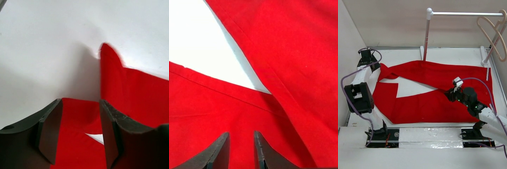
> Sideways move to line up with the trousers at pixel column 309, row 53, please.
A. 10 cm left
B. 10 cm right
B.
> Measured only along the gripper's pointing direction, how far away from the fingertips is the trousers at pixel column 309, row 53?
A. 8 cm
B. 16 cm
B.
